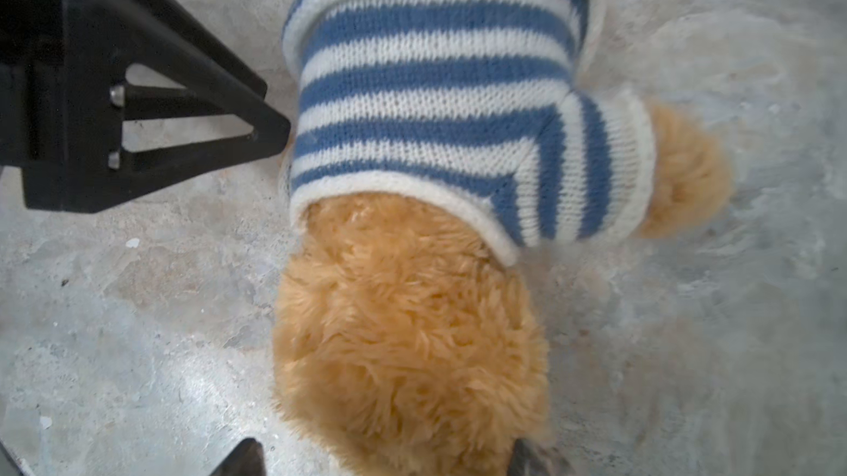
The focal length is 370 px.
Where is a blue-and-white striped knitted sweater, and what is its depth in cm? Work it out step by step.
Location: (436, 45)
Endpoints: (299, 113), (636, 98)
Apparent span = sqrt((636 - 299)^2 + (113 - 98)^2) = 337 px
Real span ≈ 11.5 cm
Distance from the camera = focal length * real span / apparent span = 370 * 11.5 / 337 = 12.6 cm
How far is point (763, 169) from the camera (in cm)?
21.8
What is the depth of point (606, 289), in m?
0.210
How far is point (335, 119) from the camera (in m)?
0.129
